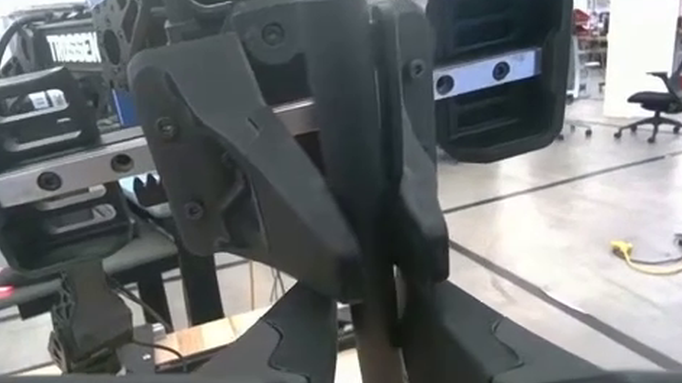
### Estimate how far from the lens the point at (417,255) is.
Depth: 0.096 metres.

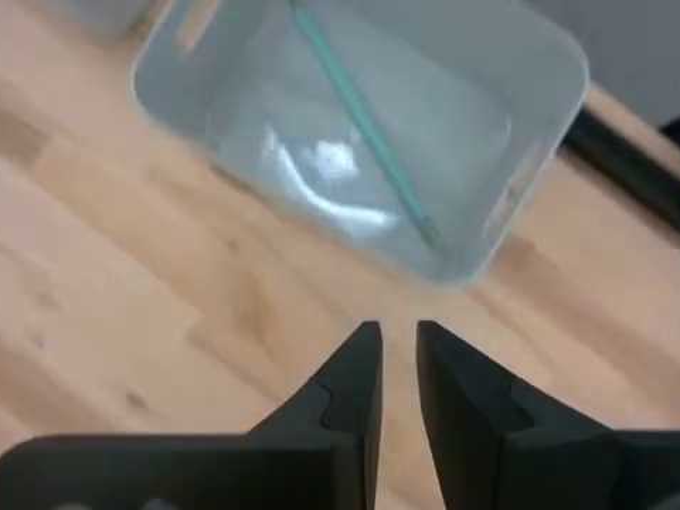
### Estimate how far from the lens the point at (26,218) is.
Depth: 0.302 metres.

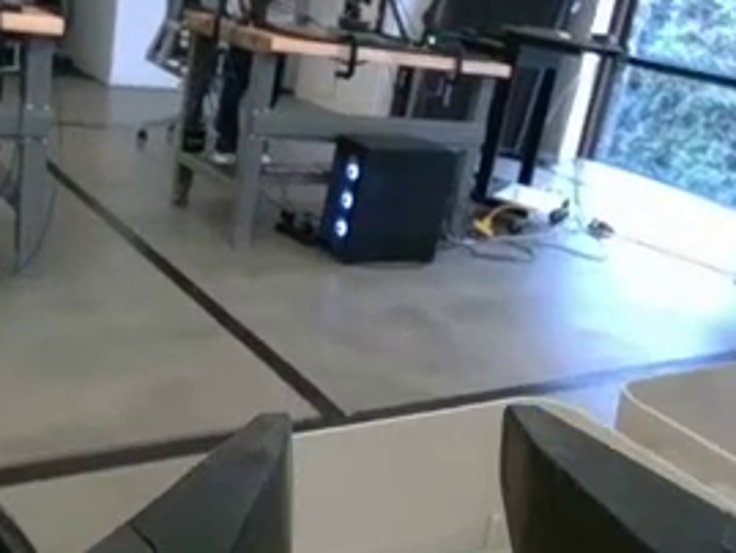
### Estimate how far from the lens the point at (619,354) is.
Depth: 2.887 metres.

